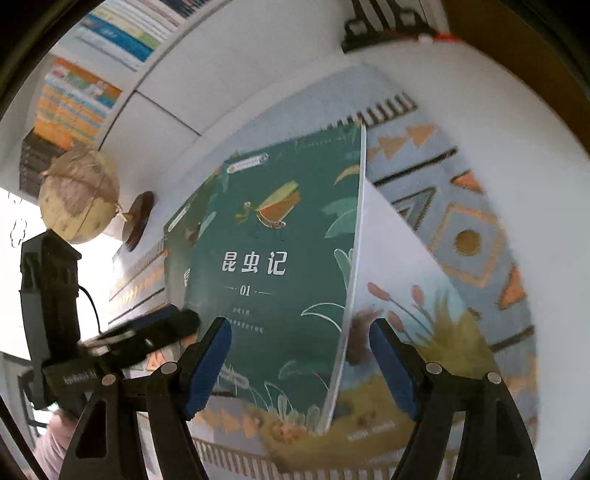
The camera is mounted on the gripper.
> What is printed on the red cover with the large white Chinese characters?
That cover is actually dark green, and it has plant and insect drawings on it.
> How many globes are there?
There is one globe.
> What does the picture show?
A robot gripper's view of illustrated books on a patterned cloth on a white surface, with a globe and shelved books nearby.
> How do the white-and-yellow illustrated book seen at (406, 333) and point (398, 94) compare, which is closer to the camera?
The white-and-yellow illustrated book seen at (406, 333)
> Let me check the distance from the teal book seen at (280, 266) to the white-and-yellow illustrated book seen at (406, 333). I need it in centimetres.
About 9.3 cm
